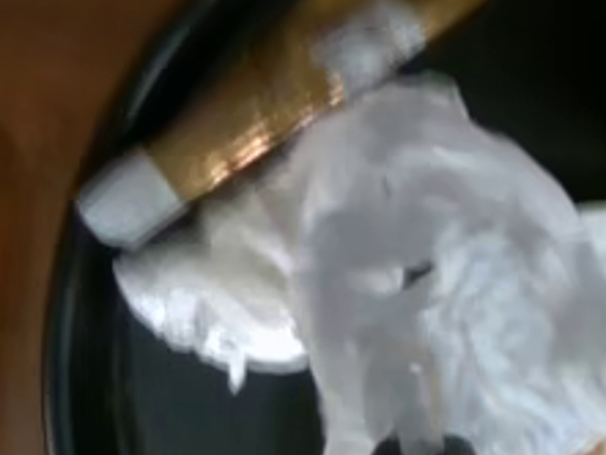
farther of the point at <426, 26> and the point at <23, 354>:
The point at <23, 354>.
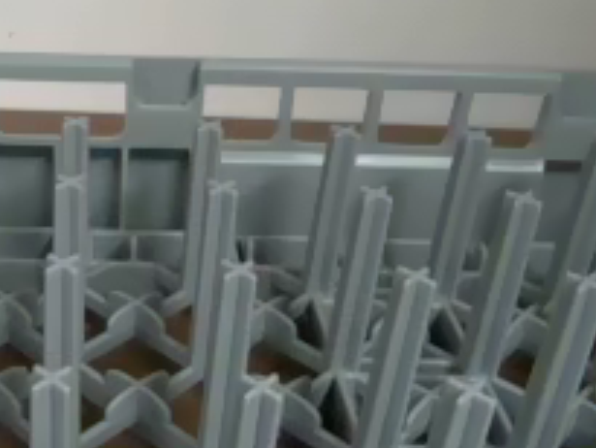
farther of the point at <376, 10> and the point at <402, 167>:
The point at <376, 10>.
